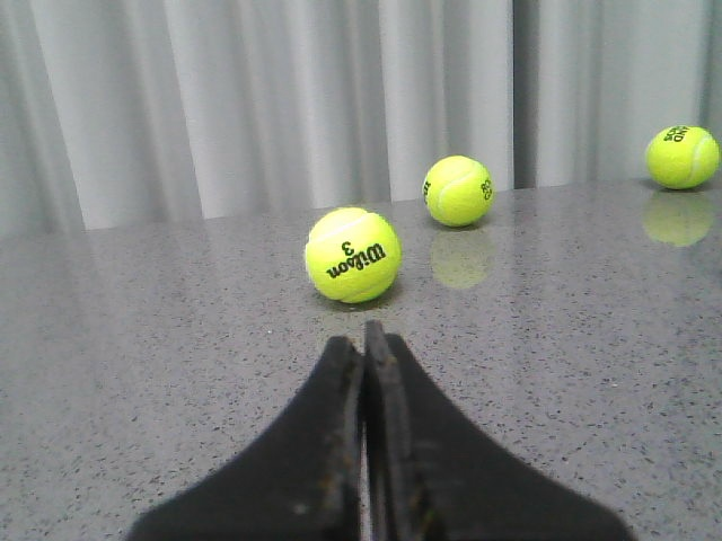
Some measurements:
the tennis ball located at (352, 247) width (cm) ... 7
